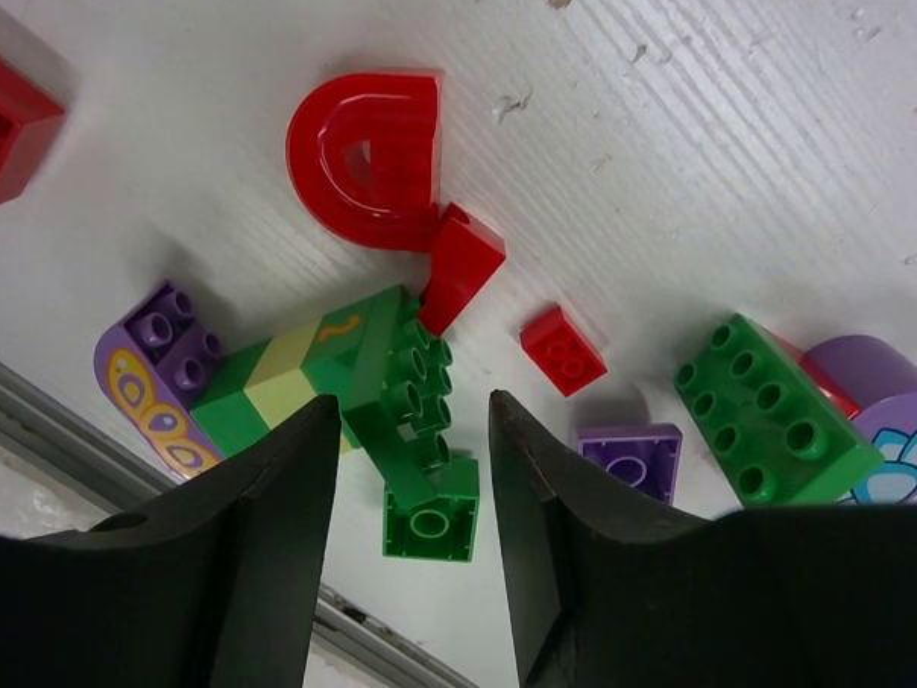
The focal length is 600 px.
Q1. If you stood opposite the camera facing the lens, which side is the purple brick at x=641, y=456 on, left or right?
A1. left

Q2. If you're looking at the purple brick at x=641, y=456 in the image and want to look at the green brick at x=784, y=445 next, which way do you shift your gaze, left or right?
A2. right

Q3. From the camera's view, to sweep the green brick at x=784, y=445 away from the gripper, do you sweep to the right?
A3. yes

